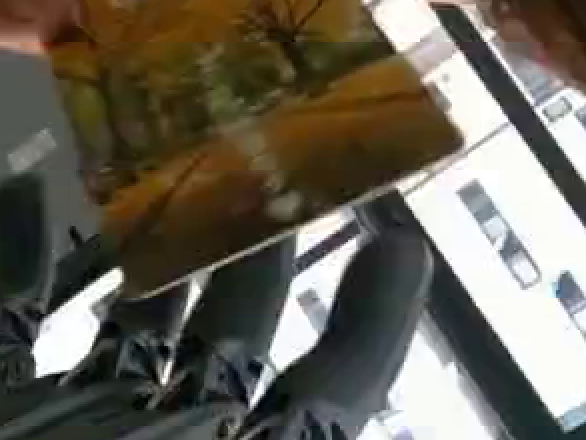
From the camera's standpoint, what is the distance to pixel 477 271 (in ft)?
12.299

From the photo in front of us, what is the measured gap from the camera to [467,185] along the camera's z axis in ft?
12.300

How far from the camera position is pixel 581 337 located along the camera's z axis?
11.938ft

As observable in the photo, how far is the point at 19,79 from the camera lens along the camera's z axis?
41.97 inches

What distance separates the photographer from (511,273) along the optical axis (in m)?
3.714

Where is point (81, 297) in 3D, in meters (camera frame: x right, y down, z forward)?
(-0.252, 0.091, 1.007)

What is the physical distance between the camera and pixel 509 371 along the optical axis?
3617 mm

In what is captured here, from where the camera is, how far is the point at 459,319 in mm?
3632

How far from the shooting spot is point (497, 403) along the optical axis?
11.795 feet

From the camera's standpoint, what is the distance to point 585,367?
3.637m
